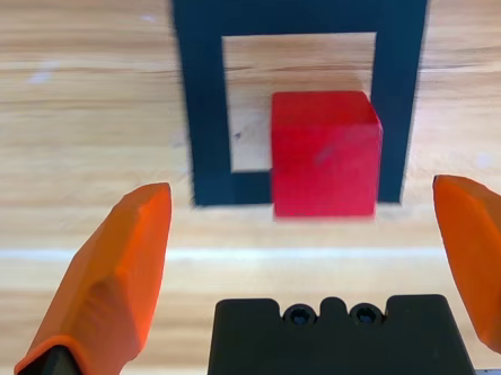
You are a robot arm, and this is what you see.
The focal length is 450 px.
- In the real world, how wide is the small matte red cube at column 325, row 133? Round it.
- 4 cm
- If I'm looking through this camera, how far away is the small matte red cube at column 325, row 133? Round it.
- 16 cm
